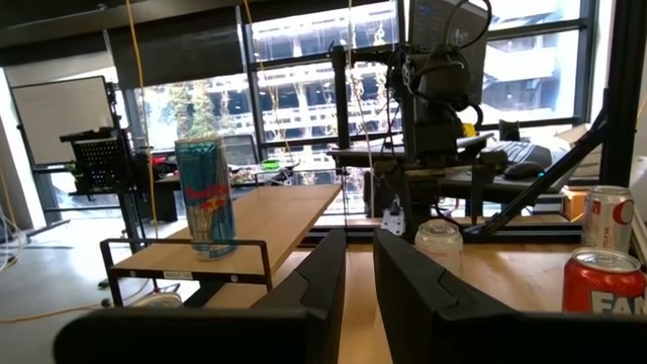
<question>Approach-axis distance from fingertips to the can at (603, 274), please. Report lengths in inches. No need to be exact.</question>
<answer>Roughly 7 in</answer>
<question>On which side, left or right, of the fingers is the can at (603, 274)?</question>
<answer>Right</answer>
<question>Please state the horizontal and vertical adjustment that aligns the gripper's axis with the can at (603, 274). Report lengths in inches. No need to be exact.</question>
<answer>Right 10 in, down 5 in</answer>
